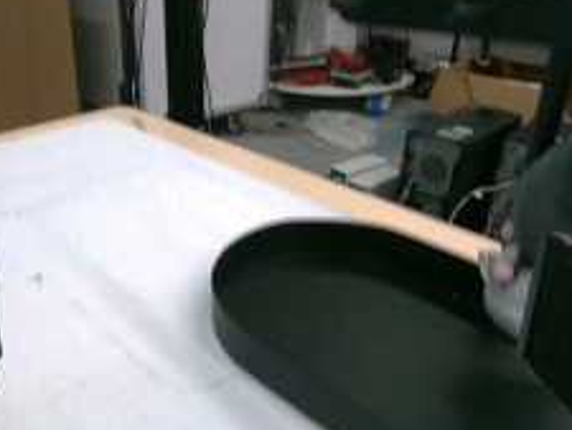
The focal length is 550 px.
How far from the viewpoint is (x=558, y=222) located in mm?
264

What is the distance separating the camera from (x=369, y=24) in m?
0.329

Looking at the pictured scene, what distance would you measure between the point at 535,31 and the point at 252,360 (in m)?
0.210

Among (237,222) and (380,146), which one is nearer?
(237,222)

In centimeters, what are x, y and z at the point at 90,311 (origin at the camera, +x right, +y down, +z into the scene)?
(-12.8, 6.3, 34.4)

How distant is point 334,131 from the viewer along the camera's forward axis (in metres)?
2.810

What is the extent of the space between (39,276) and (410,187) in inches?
57.82

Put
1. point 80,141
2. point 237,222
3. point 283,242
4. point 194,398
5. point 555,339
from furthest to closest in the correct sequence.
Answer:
point 80,141, point 237,222, point 283,242, point 194,398, point 555,339

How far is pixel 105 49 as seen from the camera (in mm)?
2370

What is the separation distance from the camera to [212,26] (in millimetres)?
2600

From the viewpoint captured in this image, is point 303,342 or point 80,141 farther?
point 80,141

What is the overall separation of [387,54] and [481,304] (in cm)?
316.3

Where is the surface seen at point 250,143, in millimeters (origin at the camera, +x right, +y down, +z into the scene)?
(-176, -332, 2605)

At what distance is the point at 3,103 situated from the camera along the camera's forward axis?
1.930m

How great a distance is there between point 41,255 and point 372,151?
2.259m

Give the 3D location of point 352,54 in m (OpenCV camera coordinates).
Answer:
(0.341, -0.867, 3.109)

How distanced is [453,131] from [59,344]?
59.50 inches

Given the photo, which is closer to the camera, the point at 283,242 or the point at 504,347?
the point at 504,347

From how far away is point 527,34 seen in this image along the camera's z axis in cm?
27.8

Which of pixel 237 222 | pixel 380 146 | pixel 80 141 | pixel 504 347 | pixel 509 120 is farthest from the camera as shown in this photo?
pixel 380 146

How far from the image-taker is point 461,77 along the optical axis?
2674 millimetres

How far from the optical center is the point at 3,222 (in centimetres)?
44.3

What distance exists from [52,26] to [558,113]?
208.4 centimetres
